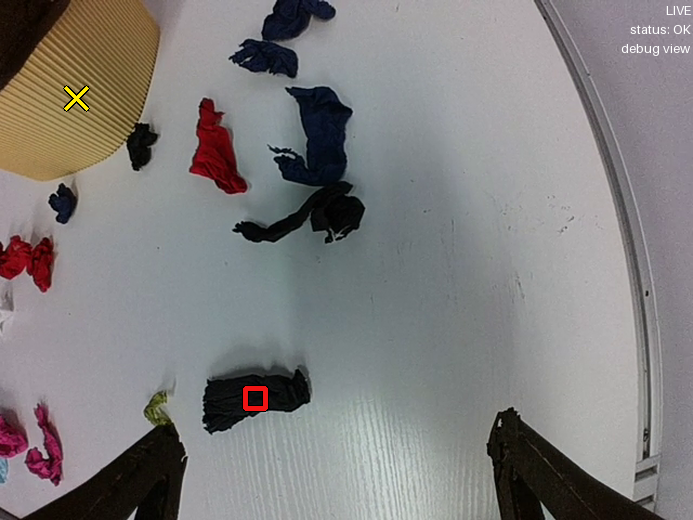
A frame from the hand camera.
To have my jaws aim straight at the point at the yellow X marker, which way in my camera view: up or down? Up
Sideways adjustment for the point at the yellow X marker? Left by 21.0 cm
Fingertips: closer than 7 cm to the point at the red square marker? No
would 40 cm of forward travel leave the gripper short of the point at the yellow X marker No
